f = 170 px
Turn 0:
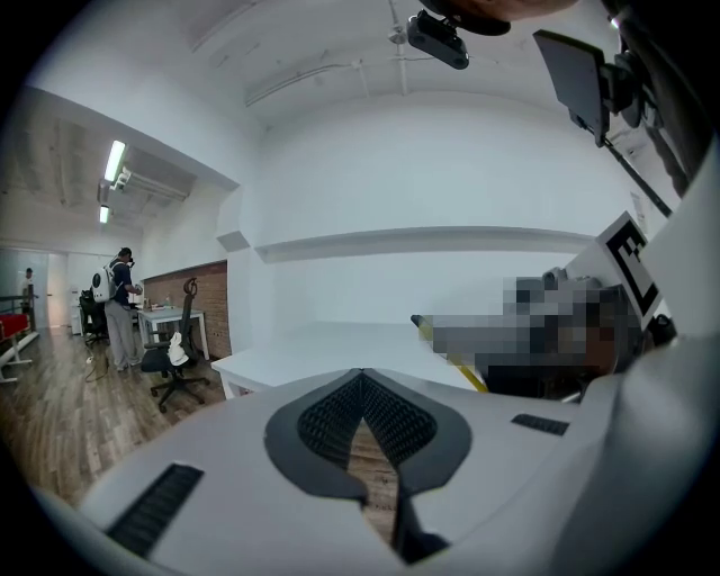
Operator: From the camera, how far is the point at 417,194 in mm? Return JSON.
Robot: {"value_mm": 1113}
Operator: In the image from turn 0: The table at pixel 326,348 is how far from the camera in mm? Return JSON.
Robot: {"value_mm": 813}
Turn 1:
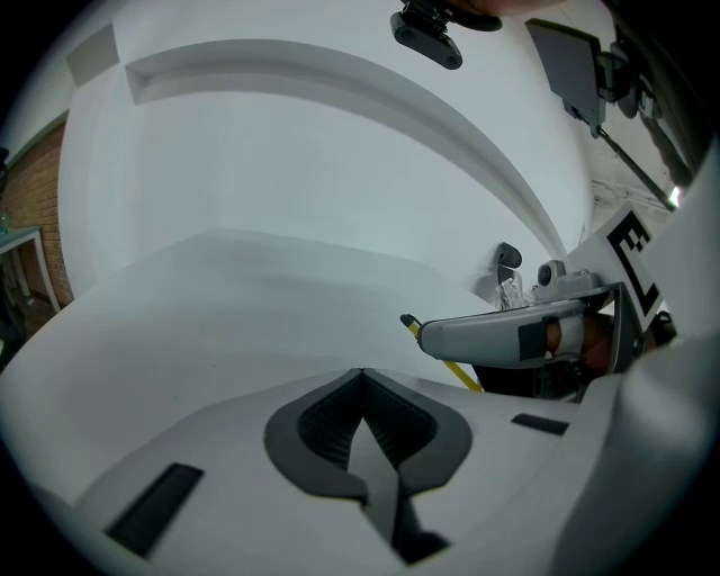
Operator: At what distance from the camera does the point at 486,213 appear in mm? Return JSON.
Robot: {"value_mm": 874}
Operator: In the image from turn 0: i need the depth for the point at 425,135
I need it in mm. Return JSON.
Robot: {"value_mm": 1081}
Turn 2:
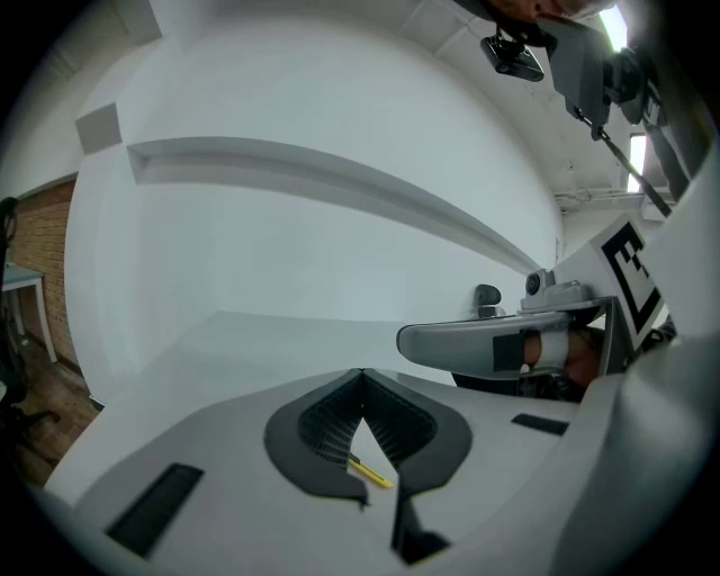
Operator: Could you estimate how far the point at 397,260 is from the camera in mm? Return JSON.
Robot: {"value_mm": 896}
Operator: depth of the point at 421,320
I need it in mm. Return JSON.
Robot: {"value_mm": 1027}
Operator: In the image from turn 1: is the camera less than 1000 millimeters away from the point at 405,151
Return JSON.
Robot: {"value": true}
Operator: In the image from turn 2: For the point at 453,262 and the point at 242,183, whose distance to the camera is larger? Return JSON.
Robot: {"value": "point at 453,262"}
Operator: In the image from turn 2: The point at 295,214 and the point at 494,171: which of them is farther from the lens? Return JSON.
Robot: {"value": "point at 494,171"}
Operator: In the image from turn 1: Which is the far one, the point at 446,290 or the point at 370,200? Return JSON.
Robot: {"value": "point at 370,200"}
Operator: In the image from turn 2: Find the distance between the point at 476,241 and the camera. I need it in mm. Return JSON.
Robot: {"value_mm": 1092}
